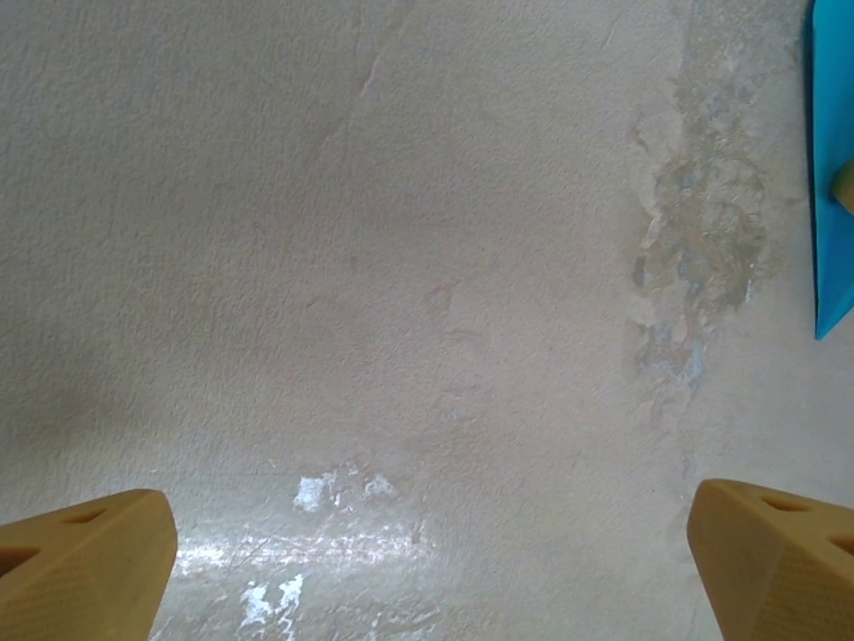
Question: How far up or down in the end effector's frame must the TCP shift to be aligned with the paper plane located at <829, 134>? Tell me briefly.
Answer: It's 1.8 in up in the gripper's frame.

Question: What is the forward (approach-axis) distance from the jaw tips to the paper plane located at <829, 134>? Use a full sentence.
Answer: In the gripper's forward direction, the gap from the tips to the paper plane located at <829, 134> measures 6.7 in.

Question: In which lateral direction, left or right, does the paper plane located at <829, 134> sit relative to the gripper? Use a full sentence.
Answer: To reach the paper plane located at <829, 134>, the hand has to go right.

